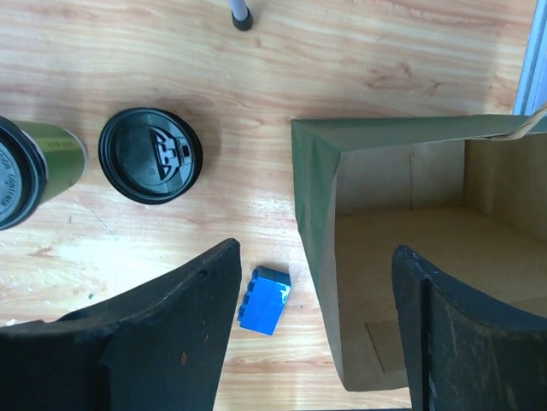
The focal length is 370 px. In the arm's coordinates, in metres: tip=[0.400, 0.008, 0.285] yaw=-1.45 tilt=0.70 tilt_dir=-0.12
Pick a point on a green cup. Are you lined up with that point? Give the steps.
Green cup: at (30, 156)
Spot straight below the gripper: (279, 172)
Gap right in the image ≈ -0.184 m
Gap up in the image ≈ 0.030 m
Image right, in the arm's axes = (cos(yaw), sin(yaw)) = (cos(-1.45), sin(-1.45)) = (0.121, -0.993)
Image up, in the arm's axes = (-sin(yaw), cos(yaw)) = (0.993, 0.121)
Move = gap right * image right + gap up * image up = -0.184 * (0.121, -0.993) + 0.030 * (0.993, 0.121) = (0.008, 0.186) m
New position = tip + move = (0.400, 0.008) + (0.008, 0.186) = (0.408, 0.194) m
Length of the move = sqrt(0.008^2 + 0.186^2) = 0.186 m
Lined up (within 0.02 m)? 0.186 >= 0.02, so no
